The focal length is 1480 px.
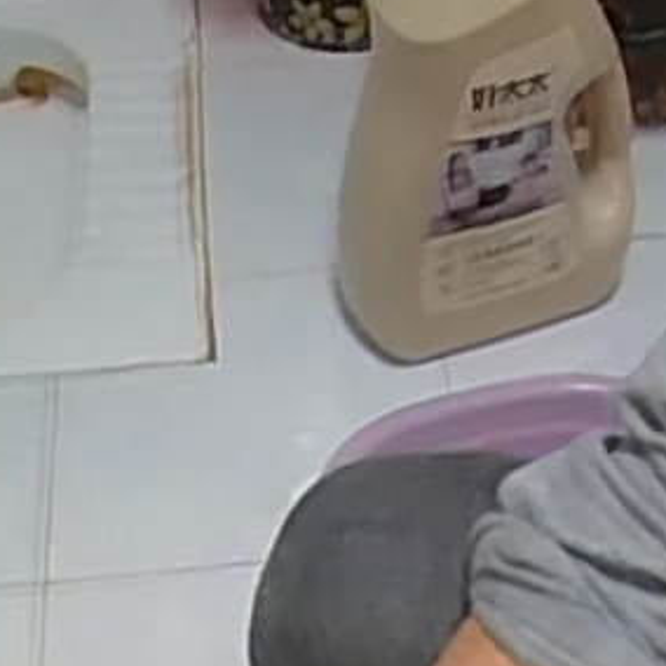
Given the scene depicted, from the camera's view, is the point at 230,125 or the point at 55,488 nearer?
the point at 55,488

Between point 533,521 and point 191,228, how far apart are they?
936mm

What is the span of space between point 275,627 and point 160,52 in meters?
1.140

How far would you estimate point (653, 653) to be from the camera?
33.6cm

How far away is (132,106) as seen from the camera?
1363 millimetres

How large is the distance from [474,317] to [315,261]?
0.588ft

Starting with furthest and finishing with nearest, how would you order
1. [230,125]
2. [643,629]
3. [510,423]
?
[230,125]
[510,423]
[643,629]

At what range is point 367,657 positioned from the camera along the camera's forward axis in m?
0.405

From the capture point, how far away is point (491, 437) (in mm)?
966

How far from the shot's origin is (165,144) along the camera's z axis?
1.312 metres

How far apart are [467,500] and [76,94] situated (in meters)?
1.189

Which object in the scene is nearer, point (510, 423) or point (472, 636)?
point (472, 636)

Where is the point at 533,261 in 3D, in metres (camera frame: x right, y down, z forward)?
(0.147, -0.052, 1.084)

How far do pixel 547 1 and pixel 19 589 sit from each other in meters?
0.518

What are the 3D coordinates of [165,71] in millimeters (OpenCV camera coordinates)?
(-164, -255, 1443)

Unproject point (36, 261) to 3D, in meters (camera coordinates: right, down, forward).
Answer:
(-0.310, -0.075, 1.538)

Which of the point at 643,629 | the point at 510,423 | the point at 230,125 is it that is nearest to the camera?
the point at 643,629

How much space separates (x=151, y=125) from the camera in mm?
1333

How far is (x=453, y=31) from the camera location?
0.932m

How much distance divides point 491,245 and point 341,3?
15.83 inches

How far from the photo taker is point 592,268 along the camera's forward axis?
111.9cm

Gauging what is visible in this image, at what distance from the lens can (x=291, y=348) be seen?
45.78 inches
